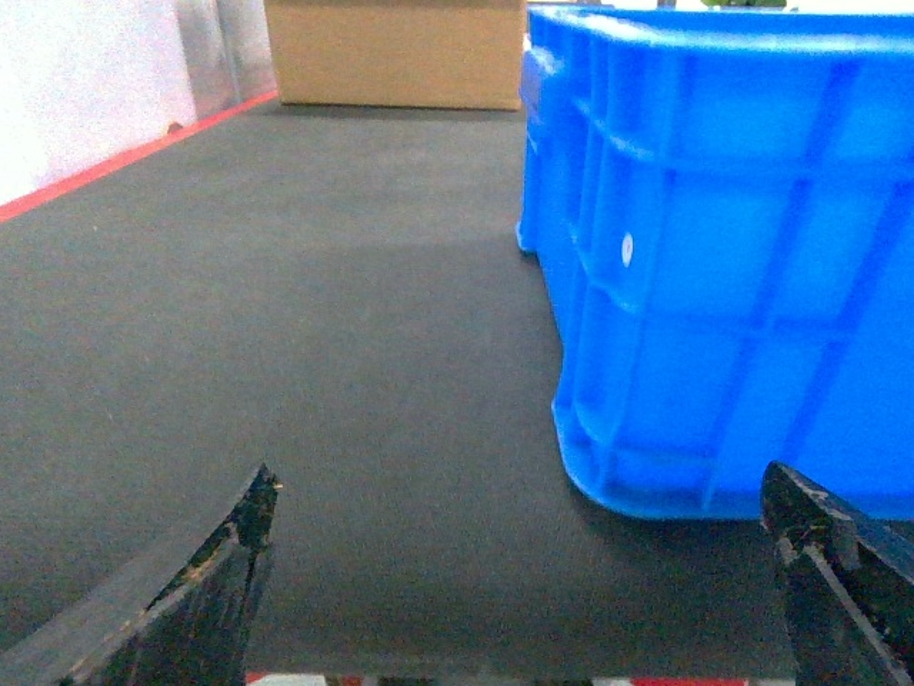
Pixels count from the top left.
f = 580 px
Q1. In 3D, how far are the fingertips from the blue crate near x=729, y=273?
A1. Close to 110 mm.

